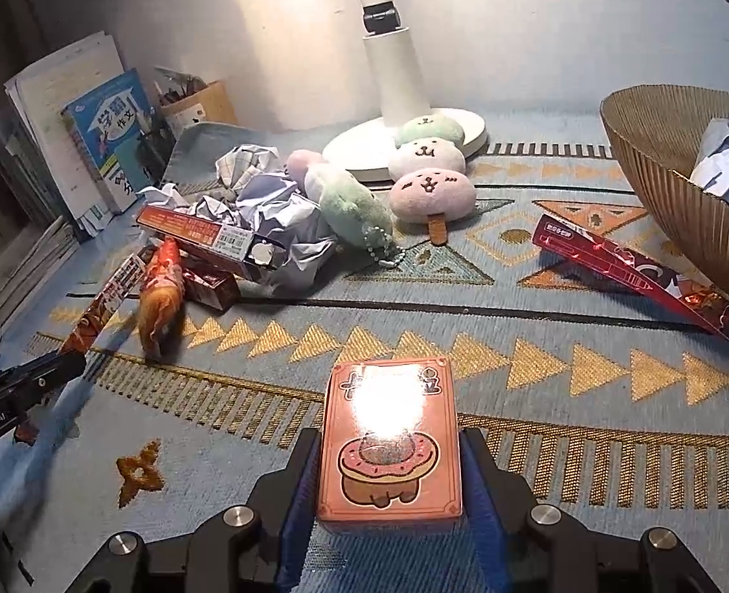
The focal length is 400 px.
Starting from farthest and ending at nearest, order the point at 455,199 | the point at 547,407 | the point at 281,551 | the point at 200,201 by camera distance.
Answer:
the point at 200,201 > the point at 455,199 > the point at 547,407 > the point at 281,551

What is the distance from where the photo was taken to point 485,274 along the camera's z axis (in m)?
0.207

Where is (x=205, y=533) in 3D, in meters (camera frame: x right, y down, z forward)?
(-0.033, 0.046, 0.065)

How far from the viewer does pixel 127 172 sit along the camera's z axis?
54.6 centimetres

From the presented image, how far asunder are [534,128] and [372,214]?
23.4 centimetres

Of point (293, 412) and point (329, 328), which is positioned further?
point (329, 328)

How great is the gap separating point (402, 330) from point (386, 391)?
7.6 centimetres

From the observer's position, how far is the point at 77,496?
0.549 feet

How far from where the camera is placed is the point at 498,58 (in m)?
0.360

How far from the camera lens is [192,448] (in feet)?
0.568

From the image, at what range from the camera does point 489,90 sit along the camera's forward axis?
15.34 inches

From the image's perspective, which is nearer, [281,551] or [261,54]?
[281,551]

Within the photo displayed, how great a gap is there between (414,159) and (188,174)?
0.375m

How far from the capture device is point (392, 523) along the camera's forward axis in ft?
0.297

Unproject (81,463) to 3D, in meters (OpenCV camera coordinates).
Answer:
(-0.177, 0.096, 0.185)

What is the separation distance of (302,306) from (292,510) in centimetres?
16.0

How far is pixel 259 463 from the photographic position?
158mm
